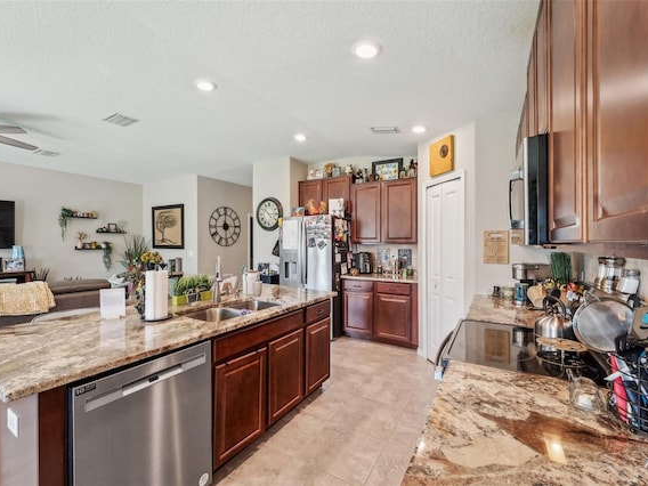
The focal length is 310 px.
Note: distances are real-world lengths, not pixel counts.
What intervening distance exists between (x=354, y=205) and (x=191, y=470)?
3.73 metres

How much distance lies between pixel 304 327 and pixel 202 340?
3.37 ft

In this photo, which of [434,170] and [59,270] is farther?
[59,270]

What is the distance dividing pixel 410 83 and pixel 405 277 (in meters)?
2.61

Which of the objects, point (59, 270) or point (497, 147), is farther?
point (59, 270)

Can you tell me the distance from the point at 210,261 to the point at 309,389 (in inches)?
172

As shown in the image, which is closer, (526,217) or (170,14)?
(526,217)

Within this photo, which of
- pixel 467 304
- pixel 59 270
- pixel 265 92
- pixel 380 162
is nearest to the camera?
pixel 265 92

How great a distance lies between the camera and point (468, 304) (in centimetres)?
324

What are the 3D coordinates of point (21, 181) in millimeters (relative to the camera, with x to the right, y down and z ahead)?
(-5180, -1041, 5199)

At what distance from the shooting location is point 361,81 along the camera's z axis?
7.98ft

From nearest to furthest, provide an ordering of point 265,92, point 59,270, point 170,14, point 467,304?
point 170,14 < point 265,92 < point 467,304 < point 59,270

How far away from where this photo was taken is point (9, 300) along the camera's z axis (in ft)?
7.96

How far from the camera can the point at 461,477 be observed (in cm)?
71

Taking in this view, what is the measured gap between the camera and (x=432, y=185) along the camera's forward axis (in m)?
3.79

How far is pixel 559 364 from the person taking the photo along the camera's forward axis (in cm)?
136

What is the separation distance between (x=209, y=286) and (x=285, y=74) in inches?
67.8

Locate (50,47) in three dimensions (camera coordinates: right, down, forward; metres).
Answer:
(-1.85, -1.32, 2.06)

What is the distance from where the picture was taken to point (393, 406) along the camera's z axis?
266 centimetres

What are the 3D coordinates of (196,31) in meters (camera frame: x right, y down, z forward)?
(-0.77, -1.28, 1.87)

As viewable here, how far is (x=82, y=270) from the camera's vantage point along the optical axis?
5900 millimetres

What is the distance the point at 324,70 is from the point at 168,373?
85.8 inches

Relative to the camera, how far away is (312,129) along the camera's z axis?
11.8 feet
